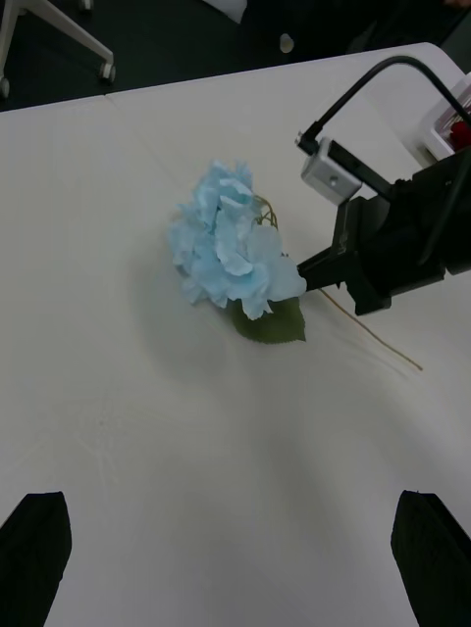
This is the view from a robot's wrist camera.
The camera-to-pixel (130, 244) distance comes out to 364 millimetres.
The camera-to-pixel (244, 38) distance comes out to 1936 millimetres.
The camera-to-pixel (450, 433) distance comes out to 420 millimetres.
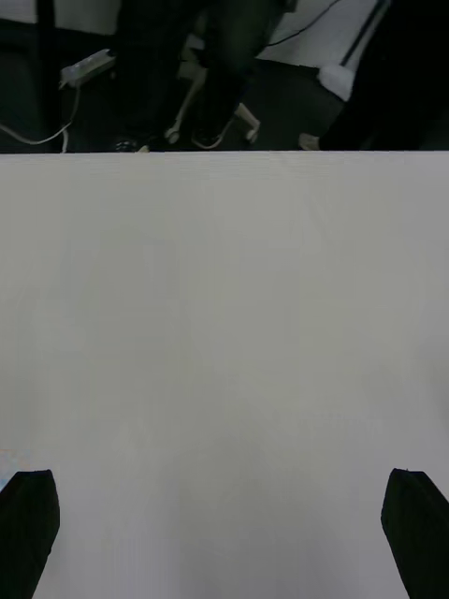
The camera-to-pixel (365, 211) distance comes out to 572 millimetres.
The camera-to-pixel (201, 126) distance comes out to 1531 millimetres.
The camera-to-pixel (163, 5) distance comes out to 1141 millimetres.
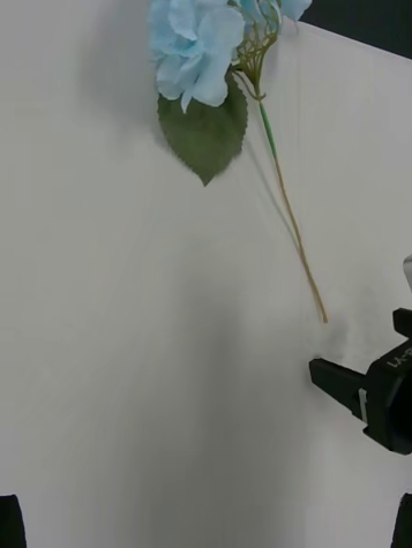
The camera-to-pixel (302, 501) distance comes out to 379 millimetres.
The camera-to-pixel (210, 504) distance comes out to 346 millimetres.
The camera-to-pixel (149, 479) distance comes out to 330 millimetres.
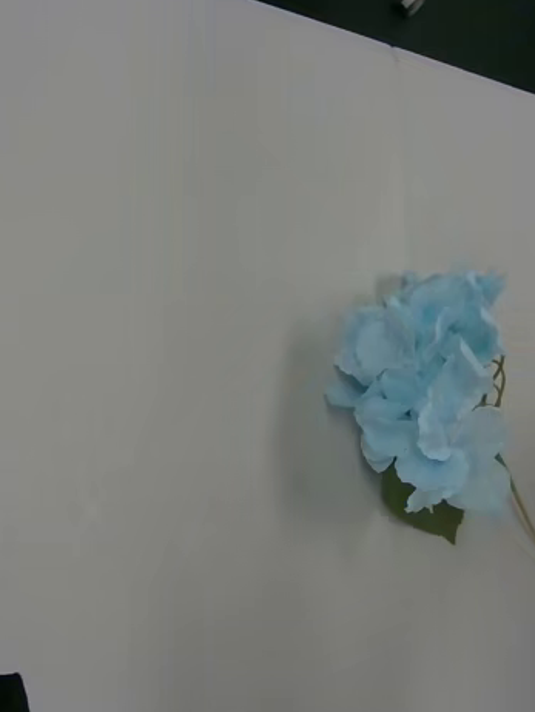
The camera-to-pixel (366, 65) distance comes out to 438 millimetres.
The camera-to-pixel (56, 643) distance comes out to 279 millimetres.
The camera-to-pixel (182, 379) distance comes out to 332 millimetres.
